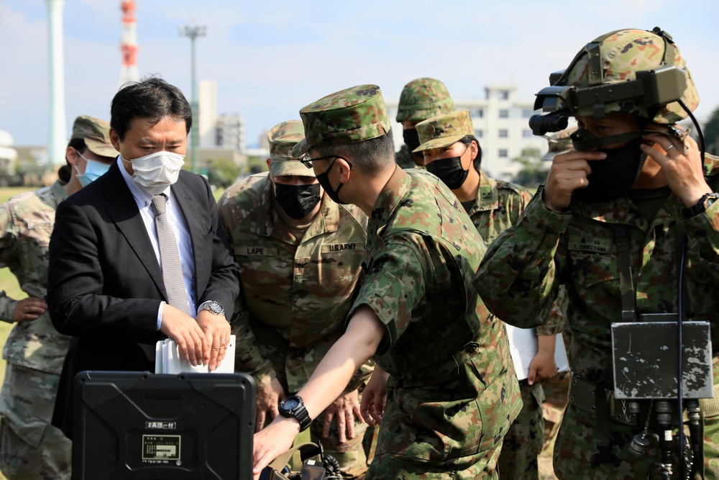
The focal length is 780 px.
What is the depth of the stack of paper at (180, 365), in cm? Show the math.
Opposite edges: (155, 354), (235, 354)
Physical span ≈ 31.2 cm
Apparent span = 235 − 155 = 80 px
Distance = focal length × physical span ÷ apparent span = 780 × 31.2 ÷ 80 = 304.2 cm
